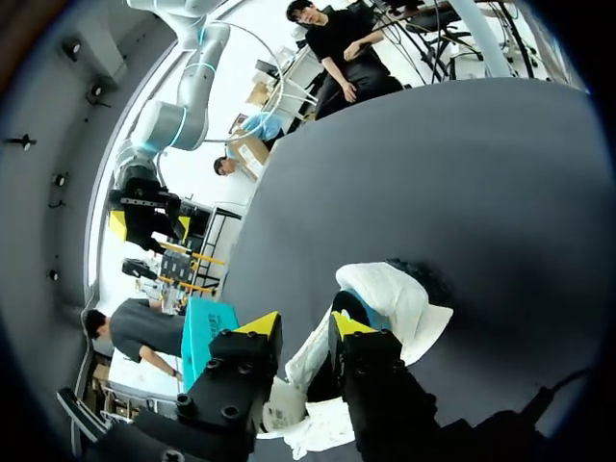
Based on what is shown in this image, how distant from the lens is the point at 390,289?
119mm

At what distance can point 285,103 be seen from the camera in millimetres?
2691

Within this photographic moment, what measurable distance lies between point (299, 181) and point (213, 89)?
307.8 cm

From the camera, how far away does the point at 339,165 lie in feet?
1.269

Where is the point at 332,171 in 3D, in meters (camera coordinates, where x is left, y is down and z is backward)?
(-0.054, -0.131, -0.400)

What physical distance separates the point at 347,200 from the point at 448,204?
17.4 centimetres

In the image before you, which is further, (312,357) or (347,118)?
(347,118)

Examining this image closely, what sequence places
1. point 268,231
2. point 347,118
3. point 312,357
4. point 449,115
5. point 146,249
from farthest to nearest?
point 146,249
point 268,231
point 347,118
point 449,115
point 312,357

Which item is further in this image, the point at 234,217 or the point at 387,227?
the point at 234,217

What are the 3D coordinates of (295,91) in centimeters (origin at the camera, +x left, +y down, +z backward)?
(15.7, -220.4, -255.2)

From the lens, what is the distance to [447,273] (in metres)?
0.169

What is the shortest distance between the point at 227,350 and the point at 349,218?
27.9 cm

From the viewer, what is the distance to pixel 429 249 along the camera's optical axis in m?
0.194

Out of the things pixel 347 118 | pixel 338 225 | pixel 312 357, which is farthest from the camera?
pixel 347 118

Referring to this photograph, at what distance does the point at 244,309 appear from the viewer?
0.555 m

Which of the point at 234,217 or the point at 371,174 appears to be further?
the point at 234,217

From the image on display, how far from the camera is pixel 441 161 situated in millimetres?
203

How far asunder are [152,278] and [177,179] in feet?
4.692

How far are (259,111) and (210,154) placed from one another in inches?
37.59

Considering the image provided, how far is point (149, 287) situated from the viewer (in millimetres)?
2553

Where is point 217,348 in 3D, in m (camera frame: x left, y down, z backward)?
(0.037, 0.047, -0.069)

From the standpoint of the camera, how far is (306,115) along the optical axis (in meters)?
3.072

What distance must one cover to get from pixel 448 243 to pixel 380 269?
10.9 centimetres
